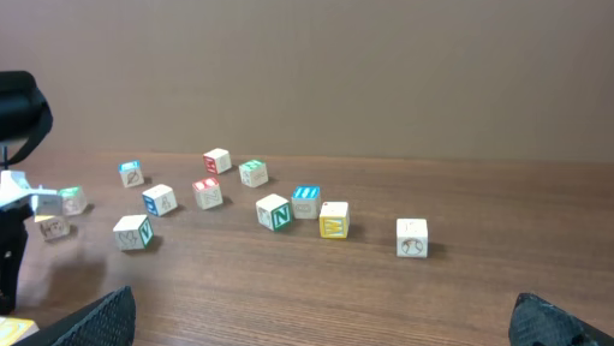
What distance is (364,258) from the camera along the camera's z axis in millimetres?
406

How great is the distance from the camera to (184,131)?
0.731m

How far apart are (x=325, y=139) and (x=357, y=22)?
0.194 m

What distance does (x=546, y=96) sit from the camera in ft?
1.734

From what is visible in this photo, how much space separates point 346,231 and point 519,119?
320mm

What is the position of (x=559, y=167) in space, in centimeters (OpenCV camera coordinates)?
(36.2, -0.8, 54.0)

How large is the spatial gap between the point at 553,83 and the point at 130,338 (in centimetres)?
59.2

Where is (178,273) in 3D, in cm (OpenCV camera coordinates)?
(-13.5, 10.6, 41.8)

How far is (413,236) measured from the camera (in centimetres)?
38.6

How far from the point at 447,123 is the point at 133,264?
46.6cm

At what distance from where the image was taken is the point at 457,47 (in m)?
0.535

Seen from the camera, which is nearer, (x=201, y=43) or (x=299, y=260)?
(x=299, y=260)

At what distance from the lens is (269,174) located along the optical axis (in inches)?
24.45

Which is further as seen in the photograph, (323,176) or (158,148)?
(158,148)

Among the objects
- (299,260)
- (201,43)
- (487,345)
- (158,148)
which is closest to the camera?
(487,345)

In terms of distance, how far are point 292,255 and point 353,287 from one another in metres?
0.084

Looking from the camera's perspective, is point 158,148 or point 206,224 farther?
point 158,148

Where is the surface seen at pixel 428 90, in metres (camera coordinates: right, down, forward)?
(0.181, -0.123, 0.572)

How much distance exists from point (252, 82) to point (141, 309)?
39.7 cm

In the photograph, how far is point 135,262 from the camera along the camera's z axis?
444mm

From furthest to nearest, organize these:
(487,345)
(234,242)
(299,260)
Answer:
(234,242)
(299,260)
(487,345)

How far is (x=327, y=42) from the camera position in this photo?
1.915ft

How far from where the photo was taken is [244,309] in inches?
14.13
